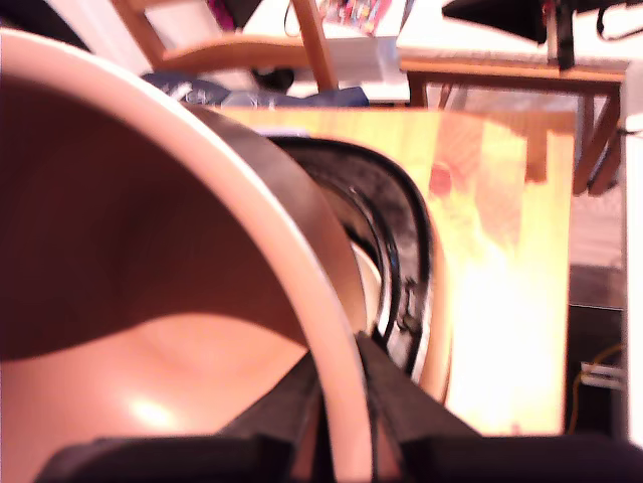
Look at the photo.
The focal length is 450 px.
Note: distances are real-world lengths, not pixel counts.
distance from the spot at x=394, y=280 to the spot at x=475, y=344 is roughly 159 millimetres
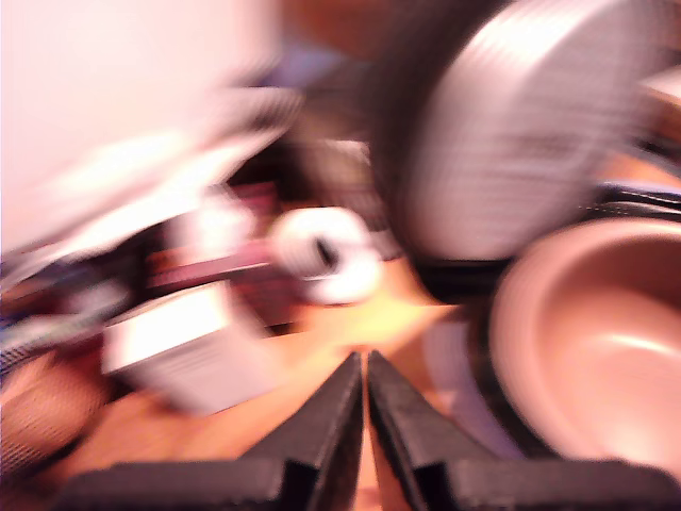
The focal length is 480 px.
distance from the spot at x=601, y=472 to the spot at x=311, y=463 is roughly 42 millimetres
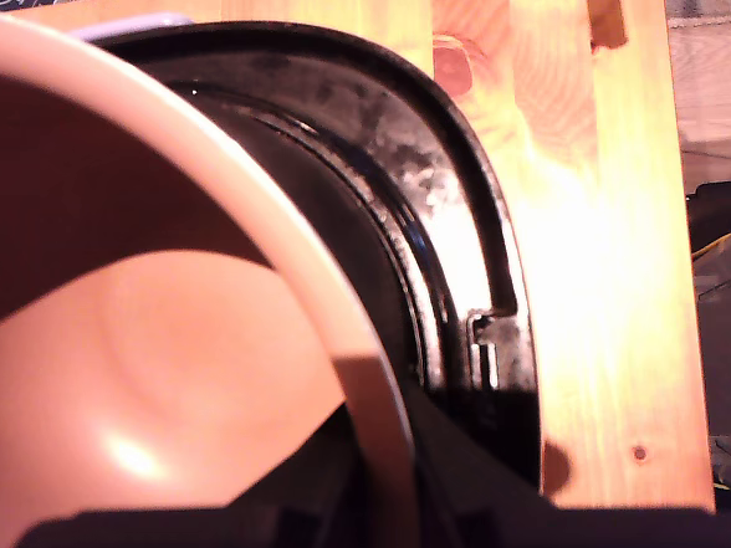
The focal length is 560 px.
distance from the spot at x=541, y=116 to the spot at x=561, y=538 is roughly 287 millimetres
